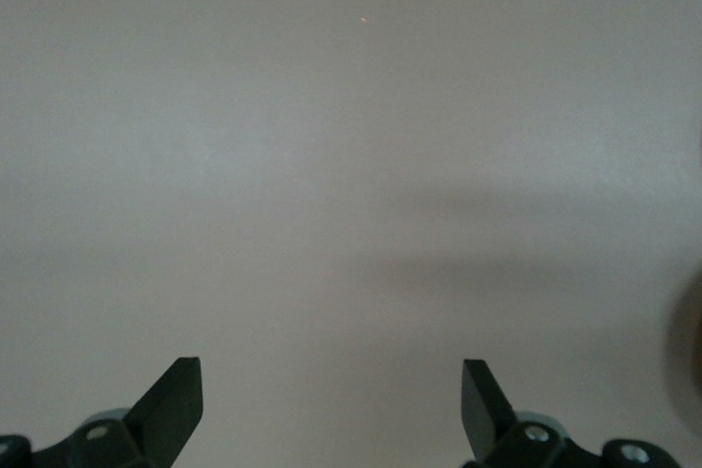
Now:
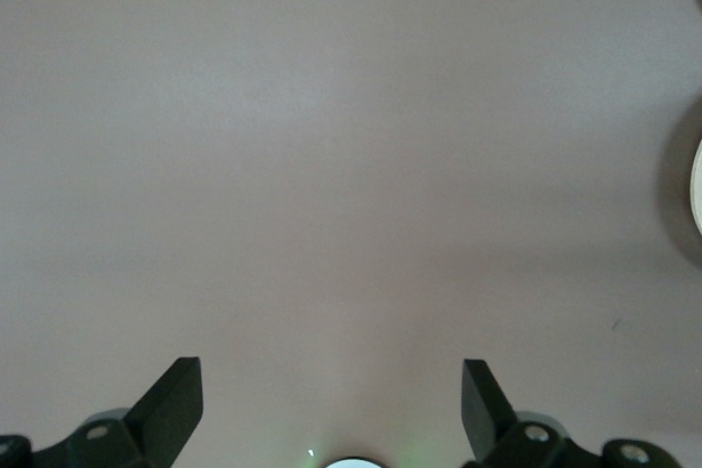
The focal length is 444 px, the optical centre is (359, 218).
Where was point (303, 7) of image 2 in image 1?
[275, 137]
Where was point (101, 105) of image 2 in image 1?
[6, 233]
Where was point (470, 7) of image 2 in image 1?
[471, 153]
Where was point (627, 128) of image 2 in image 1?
[635, 294]
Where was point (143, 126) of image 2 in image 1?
[61, 261]
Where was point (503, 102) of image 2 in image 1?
[504, 259]
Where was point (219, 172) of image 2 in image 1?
[158, 324]
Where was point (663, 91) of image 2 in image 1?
[673, 257]
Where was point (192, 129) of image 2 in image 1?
[126, 270]
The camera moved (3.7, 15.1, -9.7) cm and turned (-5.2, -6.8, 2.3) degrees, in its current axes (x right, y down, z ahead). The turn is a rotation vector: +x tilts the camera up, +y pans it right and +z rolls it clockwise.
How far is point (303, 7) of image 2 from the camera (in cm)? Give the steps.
Same point in image 1: (275, 137)
Lens distortion: small
With the camera's turn undone = (275, 137) rotated by (5.2, 6.8, -2.3) degrees = (324, 99)
Shift in y = 99 - 7 = 92 px
Pixels from centre = 99 - 218 = -119 px
Depth = (focal length * move down - pixels from centre * move ahead) / shift = (444 * 15.1 - (-119) * (-9.7)) / 92 = (6704.4 - 1154.3) / 92 = 5550.1 / 92 = 60.3 cm
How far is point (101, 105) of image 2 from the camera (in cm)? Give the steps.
Same point in image 1: (6, 233)
Lens distortion: small
With the camera's turn undone = (6, 233) rotated by (5.2, 6.8, -2.3) degrees = (85, 205)
Shift in y = 205 - 105 = 100 px
Pixels from centre = 205 - 218 = -13 px
Depth = (focal length * move down - pixels from centre * move ahead) / shift = (444 * 15.1 - (-13) * (-9.7)) / 100 = (6704.4 - 126.1) / 100 = 6578.3 / 100 = 65.8 cm
